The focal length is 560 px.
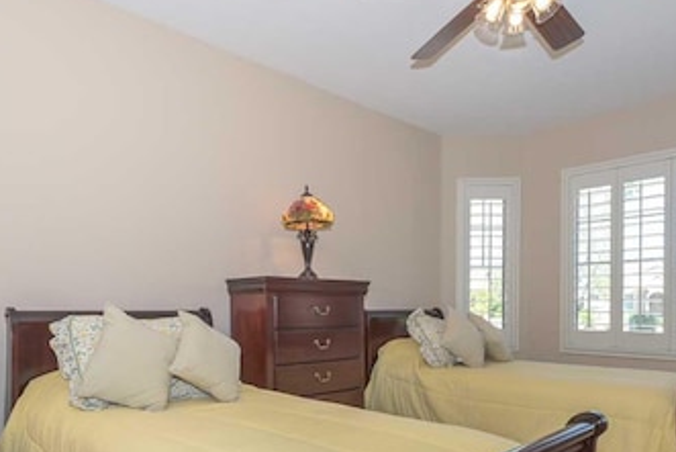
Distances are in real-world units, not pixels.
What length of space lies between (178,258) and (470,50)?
2.24 m

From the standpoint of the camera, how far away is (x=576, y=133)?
16.7 feet

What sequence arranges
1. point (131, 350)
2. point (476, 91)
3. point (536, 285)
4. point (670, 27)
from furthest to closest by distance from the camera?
point (536, 285)
point (476, 91)
point (670, 27)
point (131, 350)

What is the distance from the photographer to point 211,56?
3527 mm

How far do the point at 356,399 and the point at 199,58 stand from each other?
7.45 ft

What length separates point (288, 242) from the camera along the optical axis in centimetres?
385

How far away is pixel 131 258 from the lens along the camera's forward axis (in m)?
2.98

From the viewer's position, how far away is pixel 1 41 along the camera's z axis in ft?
8.76

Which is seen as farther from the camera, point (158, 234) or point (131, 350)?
point (158, 234)

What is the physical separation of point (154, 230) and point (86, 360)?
1074 mm

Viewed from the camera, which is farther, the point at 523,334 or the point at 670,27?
the point at 523,334

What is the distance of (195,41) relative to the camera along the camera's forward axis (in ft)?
11.3

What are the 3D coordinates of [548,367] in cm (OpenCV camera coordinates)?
(136, 94, 360)

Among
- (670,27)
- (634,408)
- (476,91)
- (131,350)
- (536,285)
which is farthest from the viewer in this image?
(536,285)

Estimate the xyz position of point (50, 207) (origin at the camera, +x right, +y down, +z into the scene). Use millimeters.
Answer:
(-1426, -78, 2703)

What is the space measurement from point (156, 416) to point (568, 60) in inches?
134

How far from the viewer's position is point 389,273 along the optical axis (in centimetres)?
465

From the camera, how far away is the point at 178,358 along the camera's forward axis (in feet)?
7.34

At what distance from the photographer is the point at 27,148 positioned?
8.77ft

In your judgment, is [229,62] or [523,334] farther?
[523,334]

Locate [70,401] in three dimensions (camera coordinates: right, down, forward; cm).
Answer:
(-106, 69, 205)

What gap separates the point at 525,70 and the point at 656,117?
1.37 metres

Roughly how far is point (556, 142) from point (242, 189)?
304cm
